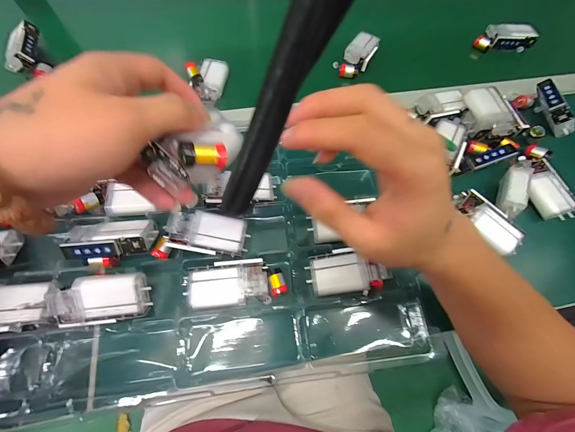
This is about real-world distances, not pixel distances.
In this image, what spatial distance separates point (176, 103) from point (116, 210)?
0.662 feet

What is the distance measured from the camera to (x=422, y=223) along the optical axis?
0.501ft

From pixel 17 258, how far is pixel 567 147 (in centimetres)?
80.8

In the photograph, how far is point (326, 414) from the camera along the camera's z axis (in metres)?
0.380

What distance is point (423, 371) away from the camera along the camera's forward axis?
2.924 ft

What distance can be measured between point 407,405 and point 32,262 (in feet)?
3.469

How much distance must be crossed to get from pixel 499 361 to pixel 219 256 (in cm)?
27.1

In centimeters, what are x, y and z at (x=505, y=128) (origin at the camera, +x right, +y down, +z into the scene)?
(28.5, -11.4, 34.9)

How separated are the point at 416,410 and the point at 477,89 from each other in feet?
3.131

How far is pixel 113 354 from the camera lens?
0.864ft

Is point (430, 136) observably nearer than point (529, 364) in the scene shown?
Yes

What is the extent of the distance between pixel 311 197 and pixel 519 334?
0.676ft

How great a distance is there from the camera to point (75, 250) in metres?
0.262

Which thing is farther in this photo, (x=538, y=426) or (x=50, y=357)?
(x=50, y=357)

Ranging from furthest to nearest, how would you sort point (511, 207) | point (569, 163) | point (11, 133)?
point (569, 163) > point (511, 207) > point (11, 133)

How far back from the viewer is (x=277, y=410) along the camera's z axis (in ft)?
1.273

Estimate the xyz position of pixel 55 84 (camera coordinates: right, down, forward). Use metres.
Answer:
(-0.109, -0.062, 0.125)

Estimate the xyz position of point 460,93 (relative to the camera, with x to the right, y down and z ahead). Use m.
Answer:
(0.256, -0.181, 0.395)

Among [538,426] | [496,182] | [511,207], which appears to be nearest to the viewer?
[538,426]

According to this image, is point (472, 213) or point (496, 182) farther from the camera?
point (496, 182)

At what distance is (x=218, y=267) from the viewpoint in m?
0.276

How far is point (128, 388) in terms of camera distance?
0.870 feet

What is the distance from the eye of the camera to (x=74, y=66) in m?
0.133
